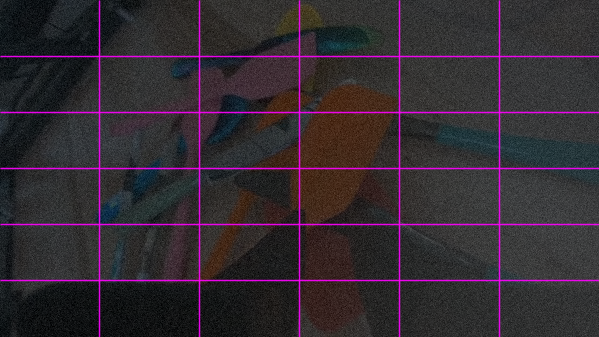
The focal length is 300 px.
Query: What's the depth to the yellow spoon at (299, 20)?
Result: 218 millimeters
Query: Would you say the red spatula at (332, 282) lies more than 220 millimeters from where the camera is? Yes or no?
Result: no
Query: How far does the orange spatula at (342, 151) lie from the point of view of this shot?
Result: 138 millimeters
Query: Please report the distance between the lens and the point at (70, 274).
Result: 301 millimeters
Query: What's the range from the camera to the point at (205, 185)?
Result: 237 millimeters
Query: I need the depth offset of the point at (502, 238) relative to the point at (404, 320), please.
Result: 68 millimeters
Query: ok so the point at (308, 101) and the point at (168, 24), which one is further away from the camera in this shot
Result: the point at (168, 24)
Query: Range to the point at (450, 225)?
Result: 142 millimeters
